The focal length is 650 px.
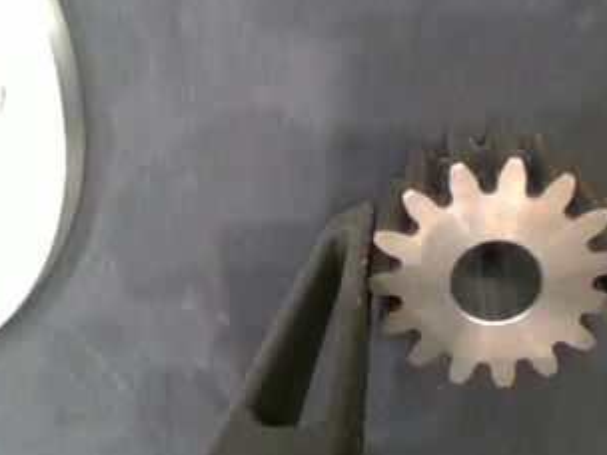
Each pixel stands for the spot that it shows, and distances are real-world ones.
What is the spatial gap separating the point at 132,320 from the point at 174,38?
6.3 cm

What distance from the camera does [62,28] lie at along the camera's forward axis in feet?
0.415

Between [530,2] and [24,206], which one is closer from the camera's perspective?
[530,2]

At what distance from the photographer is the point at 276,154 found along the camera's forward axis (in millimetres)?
129

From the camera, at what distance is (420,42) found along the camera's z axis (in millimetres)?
115

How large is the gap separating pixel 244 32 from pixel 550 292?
7.1cm

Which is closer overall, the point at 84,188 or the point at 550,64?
the point at 550,64

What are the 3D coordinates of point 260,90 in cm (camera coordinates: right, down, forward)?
(-0.7, -2.5, 12.5)

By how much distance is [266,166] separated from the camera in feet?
0.429

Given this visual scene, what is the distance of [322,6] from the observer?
0.383 ft

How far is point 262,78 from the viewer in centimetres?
12.4

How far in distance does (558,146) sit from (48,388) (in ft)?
0.422

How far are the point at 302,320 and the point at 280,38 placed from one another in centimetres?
5.4

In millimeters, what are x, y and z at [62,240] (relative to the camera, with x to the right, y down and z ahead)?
(-48, 3, 144)

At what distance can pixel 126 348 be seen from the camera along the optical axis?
0.155 meters

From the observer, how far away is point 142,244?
0.471 feet

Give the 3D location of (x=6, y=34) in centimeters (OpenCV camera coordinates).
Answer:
(-4.9, -3.3, 12.4)

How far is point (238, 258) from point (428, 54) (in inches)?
2.25

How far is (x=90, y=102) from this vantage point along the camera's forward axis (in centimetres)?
13.3

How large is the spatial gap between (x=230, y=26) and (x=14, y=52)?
3.7 centimetres

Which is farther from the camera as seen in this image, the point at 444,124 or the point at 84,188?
the point at 84,188
